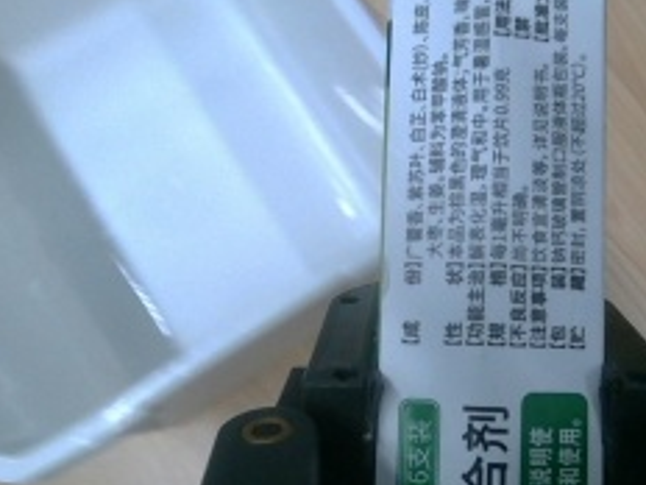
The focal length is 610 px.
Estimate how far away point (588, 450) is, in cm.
7.9
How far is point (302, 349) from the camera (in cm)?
30.7
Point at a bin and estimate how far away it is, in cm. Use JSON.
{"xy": [71, 207], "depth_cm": 31.5}
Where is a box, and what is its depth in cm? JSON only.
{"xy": [491, 308], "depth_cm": 8.1}
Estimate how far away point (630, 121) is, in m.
0.34
